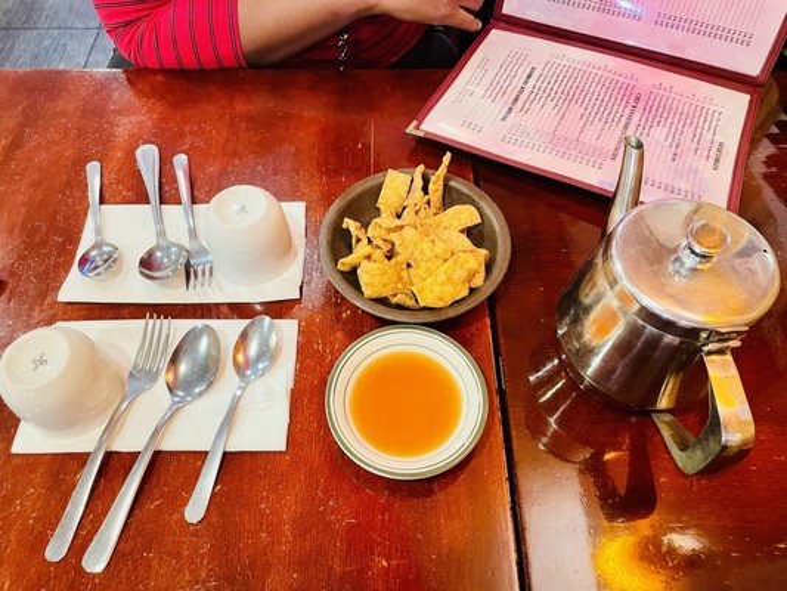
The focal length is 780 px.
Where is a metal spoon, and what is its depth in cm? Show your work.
Location: (183, 389)
Endpoints: (89, 569), (210, 327)
Span in pixels = √((210 - 89)² + (569 - 327)²) = 271 px
Physical span ≈ 18.7 cm
Depth = focal length · physical span / span in pixels = 780 · 18.7 / 271 = 53.8 cm
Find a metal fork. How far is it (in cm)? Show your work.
Location: (133, 387)
Endpoints: (50, 559), (166, 319)
Span in pixels = √((166 - 50)² + (559 - 319)²) = 267 px
Physical span ≈ 18.6 cm
Depth = focal length · physical span / span in pixels = 780 · 18.6 / 267 = 54.3 cm
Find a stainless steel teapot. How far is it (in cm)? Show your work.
Location: (669, 313)
Endpoints: (637, 139), (687, 473)
Span in pixels = √((687 - 637)² + (473 - 139)²) = 338 px
Physical span ≈ 20.2 cm
Depth = focal length · physical span / span in pixels = 780 · 20.2 / 338 = 46.6 cm
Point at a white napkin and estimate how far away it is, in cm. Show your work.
Location: (195, 415)
Endpoints: (21, 424), (290, 386)
Span in pixels = √((290 - 21)² + (424 - 386)²) = 272 px
Physical span ≈ 18.5 cm
Depth = focal length · physical span / span in pixels = 780 · 18.5 / 272 = 53.1 cm
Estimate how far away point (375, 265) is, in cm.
55.0
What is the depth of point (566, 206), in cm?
64.3
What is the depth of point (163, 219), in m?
0.637
